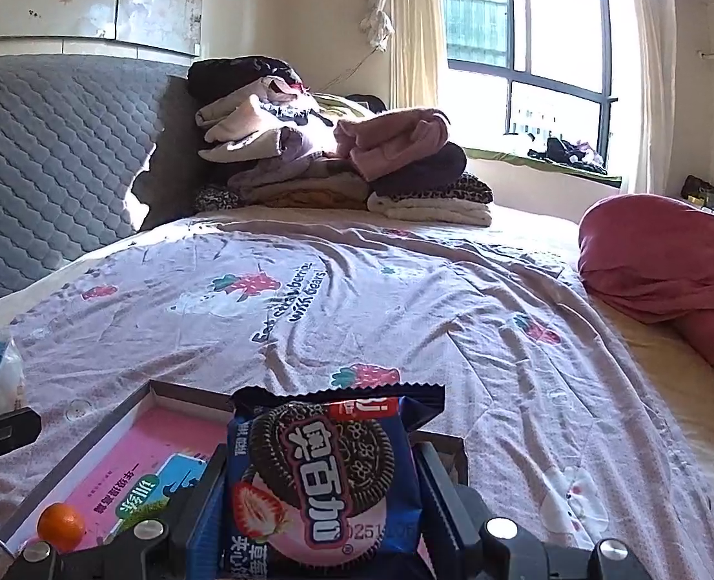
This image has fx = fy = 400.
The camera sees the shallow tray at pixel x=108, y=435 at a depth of 11.2 in.
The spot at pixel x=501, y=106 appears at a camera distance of 117.6 in.
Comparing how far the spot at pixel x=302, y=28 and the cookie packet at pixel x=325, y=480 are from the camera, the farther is the spot at pixel x=302, y=28.
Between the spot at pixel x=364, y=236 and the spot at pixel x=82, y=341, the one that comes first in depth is the spot at pixel x=82, y=341.
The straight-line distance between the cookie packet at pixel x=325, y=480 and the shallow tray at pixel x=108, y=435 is 11.8 in.
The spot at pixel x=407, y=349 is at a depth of 18.8 in.
